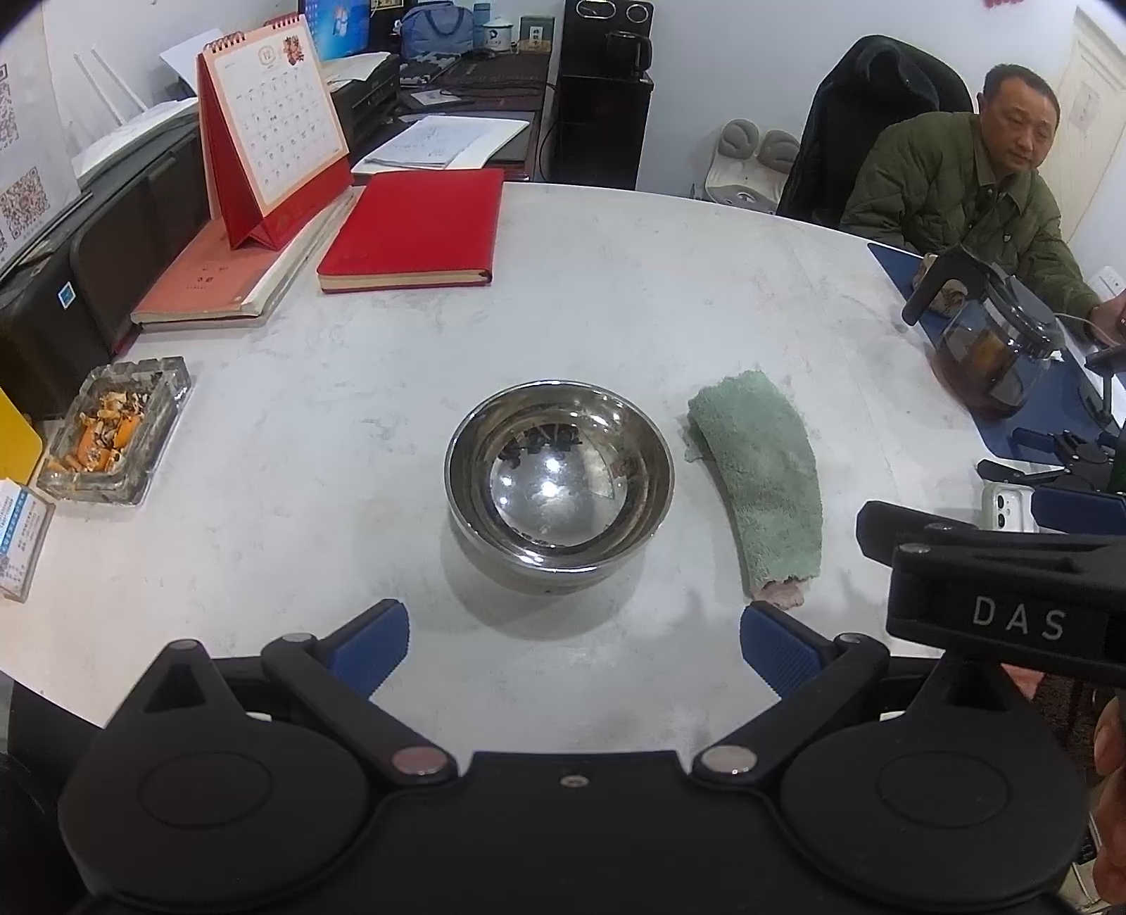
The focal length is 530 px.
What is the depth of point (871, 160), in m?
0.812
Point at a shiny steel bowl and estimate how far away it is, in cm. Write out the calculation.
Location: (557, 479)
Opposite edges: (454, 433), (661, 520)
Size in pixels = sqrt((661 - 454)^2 + (520 - 433)^2) = 225 px
Physical size ≈ 12.3 cm
Distance from the camera = focal length * physical size / size in pixels = 530 * 12.3 / 225 = 29.0 cm
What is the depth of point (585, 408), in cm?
31.2
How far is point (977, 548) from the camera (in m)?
0.089
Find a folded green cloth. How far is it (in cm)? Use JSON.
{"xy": [763, 485], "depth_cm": 32.9}
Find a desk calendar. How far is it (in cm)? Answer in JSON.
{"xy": [271, 127], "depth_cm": 36.6}
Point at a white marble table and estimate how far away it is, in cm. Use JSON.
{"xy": [599, 295], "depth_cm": 46.8}
